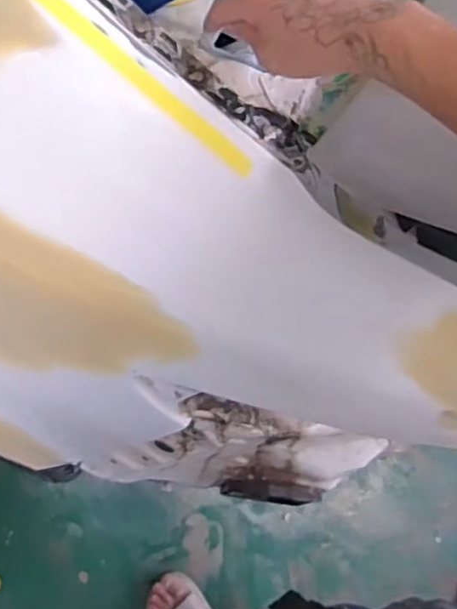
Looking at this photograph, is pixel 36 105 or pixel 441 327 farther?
pixel 441 327

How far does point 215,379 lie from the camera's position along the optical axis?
0.561 meters

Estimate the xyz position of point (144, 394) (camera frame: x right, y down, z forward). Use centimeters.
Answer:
(-7.9, 8.2, 59.6)

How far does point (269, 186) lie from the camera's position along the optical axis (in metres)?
0.494

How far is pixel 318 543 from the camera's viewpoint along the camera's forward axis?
143.2 centimetres

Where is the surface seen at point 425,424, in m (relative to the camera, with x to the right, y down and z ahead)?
(0.155, 0.093, 0.541)

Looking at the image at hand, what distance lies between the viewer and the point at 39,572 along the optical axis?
4.393ft

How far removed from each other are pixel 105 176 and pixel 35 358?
20.3 centimetres

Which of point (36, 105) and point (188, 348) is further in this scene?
point (188, 348)

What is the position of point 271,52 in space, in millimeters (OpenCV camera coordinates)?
(29, -175, 438)

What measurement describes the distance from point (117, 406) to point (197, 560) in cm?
87.0

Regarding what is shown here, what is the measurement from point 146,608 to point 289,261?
1.041 m

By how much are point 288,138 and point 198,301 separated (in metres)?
0.152

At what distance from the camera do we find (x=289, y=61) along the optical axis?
17.10 inches

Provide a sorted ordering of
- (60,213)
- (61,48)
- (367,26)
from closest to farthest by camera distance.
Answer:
1. (367,26)
2. (61,48)
3. (60,213)

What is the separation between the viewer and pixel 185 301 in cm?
53.4

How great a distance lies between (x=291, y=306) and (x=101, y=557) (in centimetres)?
104.3

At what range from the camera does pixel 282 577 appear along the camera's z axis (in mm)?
1399

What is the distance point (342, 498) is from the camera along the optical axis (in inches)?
58.28

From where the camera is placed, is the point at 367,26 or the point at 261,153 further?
the point at 261,153

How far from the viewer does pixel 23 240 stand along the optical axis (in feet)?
1.706

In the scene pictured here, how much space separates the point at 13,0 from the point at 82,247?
196mm

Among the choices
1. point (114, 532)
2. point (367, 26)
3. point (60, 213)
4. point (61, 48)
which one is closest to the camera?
point (367, 26)
